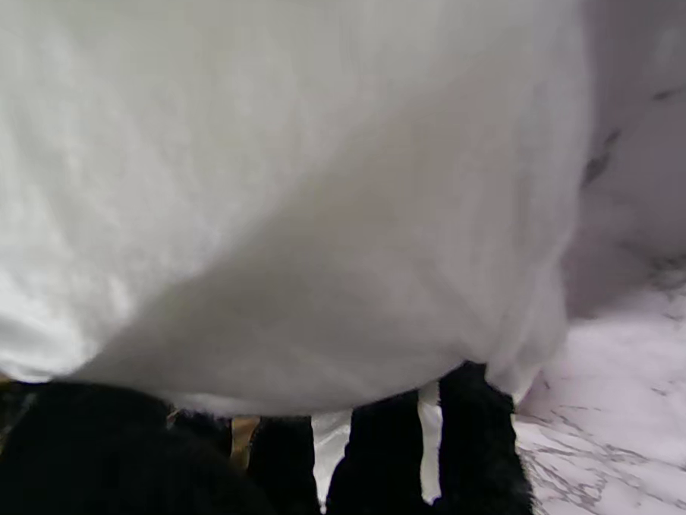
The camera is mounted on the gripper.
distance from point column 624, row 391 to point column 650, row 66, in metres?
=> 0.121
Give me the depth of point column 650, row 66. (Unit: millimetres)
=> 93
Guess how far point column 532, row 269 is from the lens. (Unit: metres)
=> 0.110
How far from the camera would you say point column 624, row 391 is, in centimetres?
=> 16.6
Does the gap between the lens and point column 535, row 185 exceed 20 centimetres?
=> no
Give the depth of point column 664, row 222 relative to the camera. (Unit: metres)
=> 0.115
